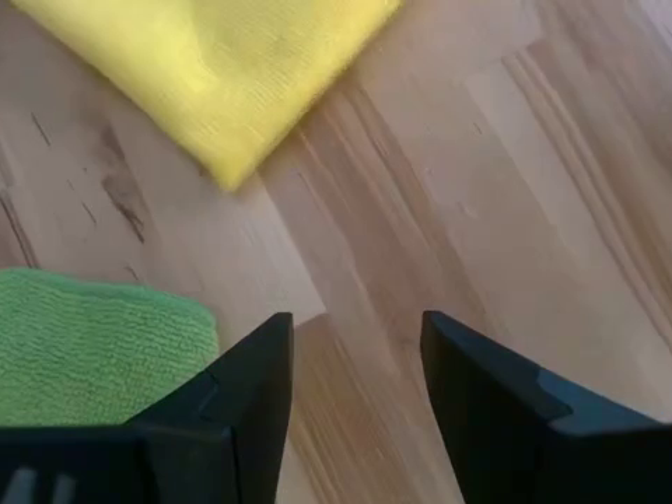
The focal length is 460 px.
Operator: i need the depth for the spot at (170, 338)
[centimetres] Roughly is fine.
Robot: 14
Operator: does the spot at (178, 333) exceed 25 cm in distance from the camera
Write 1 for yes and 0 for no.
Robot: 0
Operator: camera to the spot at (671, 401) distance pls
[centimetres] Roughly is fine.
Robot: 16
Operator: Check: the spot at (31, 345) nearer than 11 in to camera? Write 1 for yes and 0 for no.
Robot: 1
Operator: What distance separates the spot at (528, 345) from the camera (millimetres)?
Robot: 163
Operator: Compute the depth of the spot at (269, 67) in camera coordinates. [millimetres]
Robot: 167
